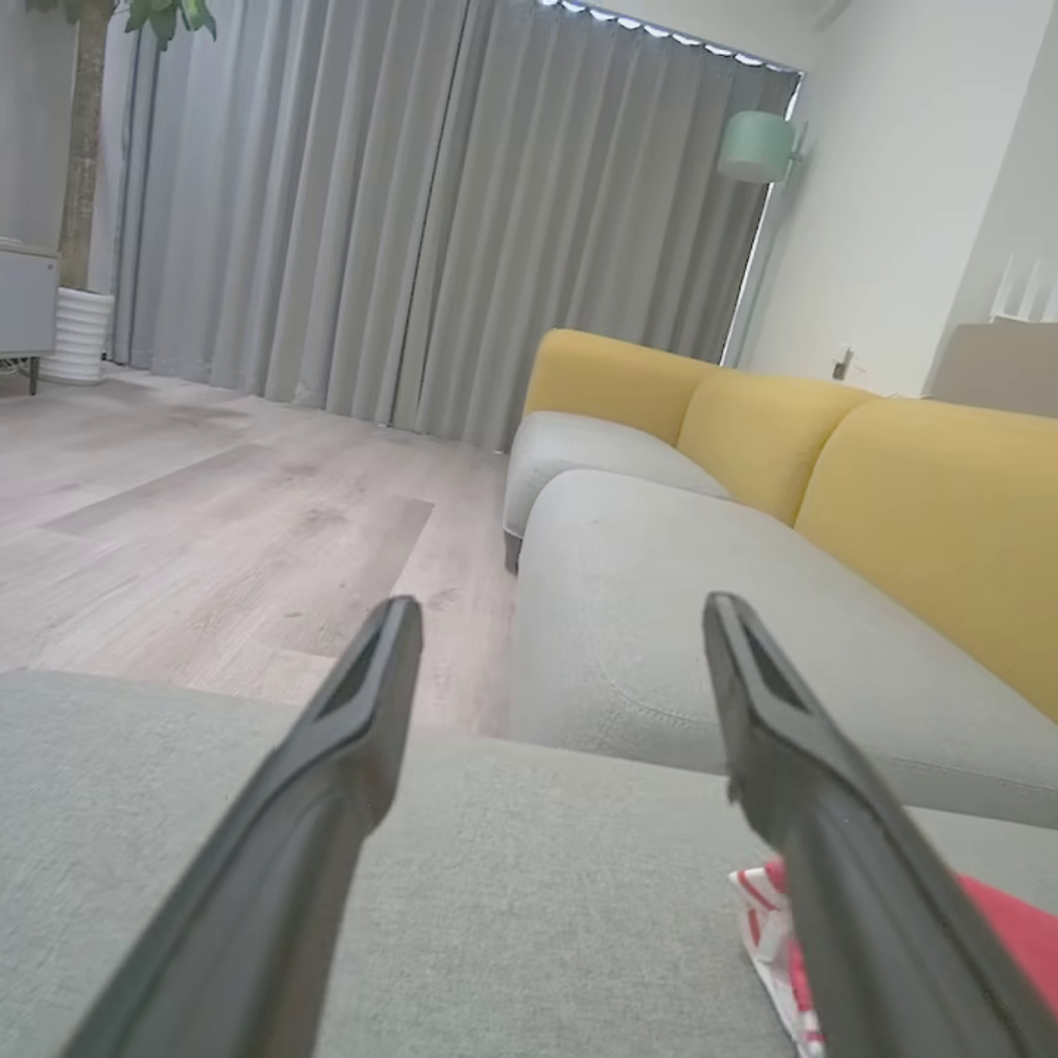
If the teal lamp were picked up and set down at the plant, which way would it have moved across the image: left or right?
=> left
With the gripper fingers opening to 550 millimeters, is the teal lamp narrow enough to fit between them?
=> yes
